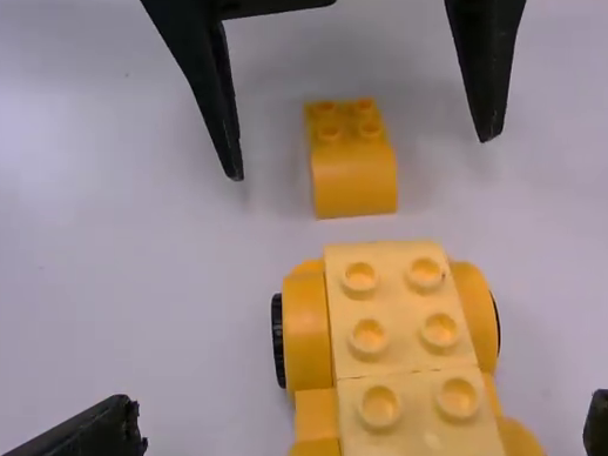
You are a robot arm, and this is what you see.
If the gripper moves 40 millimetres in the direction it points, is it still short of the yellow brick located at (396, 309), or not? no
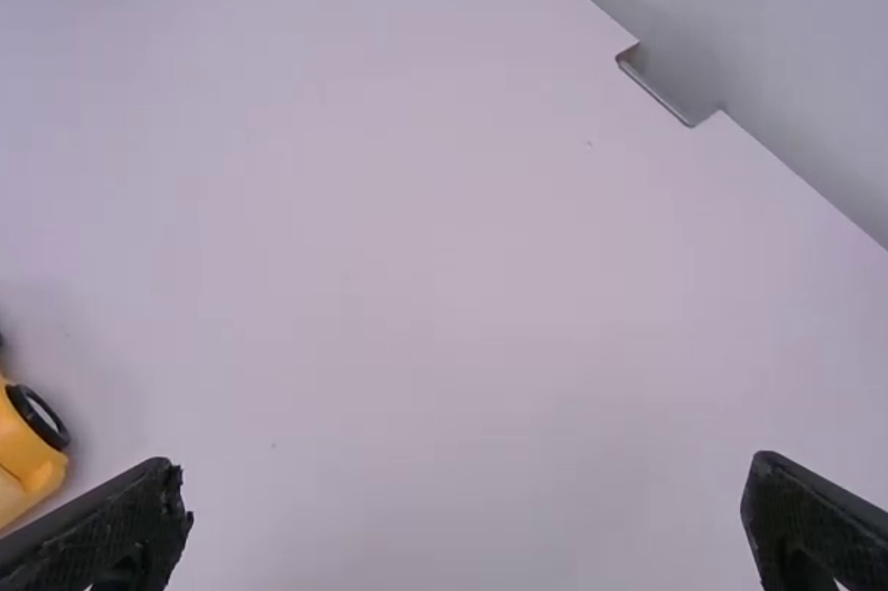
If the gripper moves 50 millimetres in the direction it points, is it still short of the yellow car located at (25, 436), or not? yes
